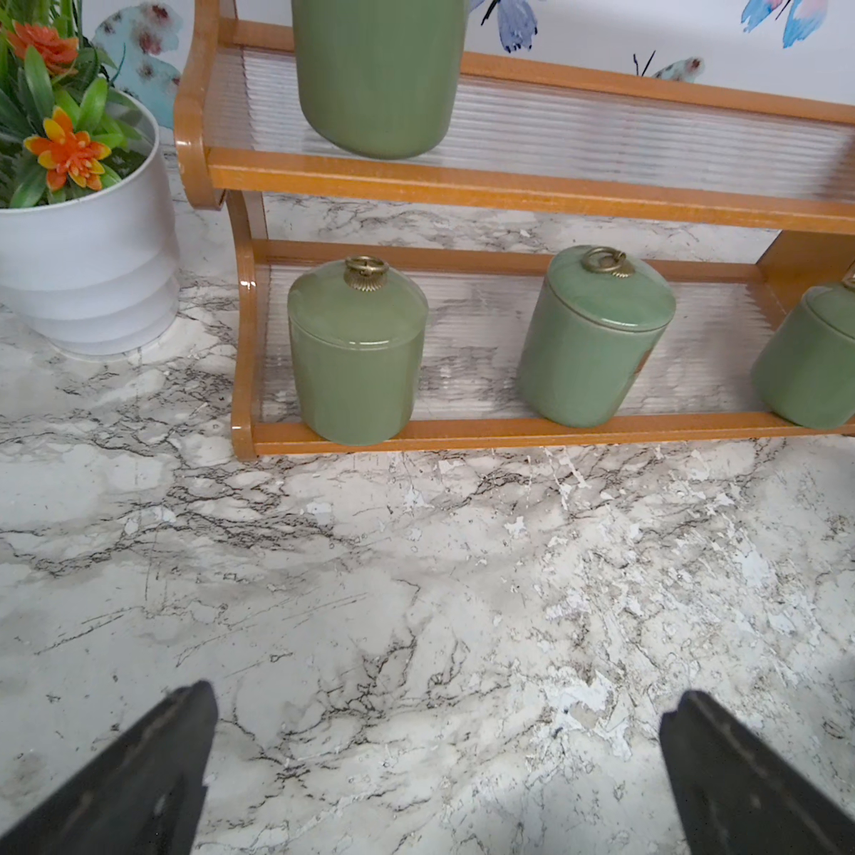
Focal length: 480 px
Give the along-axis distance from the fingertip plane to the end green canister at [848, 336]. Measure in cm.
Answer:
23.9 cm
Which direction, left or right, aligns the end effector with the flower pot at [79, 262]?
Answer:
left
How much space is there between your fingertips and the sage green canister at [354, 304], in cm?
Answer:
19.1 cm
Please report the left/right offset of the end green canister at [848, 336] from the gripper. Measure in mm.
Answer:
266 mm to the right
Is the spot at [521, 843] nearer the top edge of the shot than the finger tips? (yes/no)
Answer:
no
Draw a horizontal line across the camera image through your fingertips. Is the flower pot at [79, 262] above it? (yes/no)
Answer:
yes
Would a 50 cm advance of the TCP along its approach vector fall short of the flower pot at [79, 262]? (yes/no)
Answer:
no
